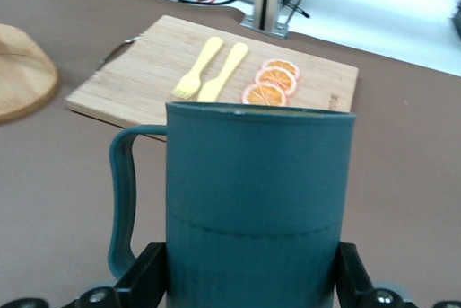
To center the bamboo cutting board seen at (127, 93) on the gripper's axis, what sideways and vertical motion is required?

Left: 17.0 cm, up: 9.3 cm

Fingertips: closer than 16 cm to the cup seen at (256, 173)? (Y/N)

Y

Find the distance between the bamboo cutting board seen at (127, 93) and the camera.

About 42.9 cm

